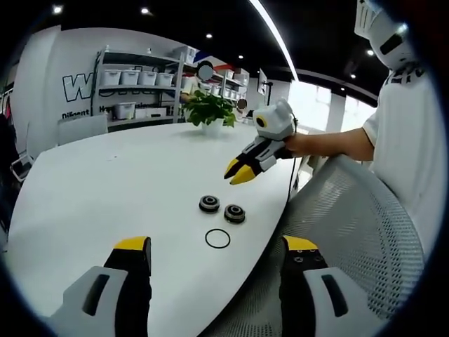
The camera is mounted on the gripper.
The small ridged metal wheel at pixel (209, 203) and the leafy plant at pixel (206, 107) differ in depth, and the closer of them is the small ridged metal wheel.
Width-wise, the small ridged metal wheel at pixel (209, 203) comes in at 1.6 inches.
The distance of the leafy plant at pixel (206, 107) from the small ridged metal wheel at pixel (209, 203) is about 29.3 inches.
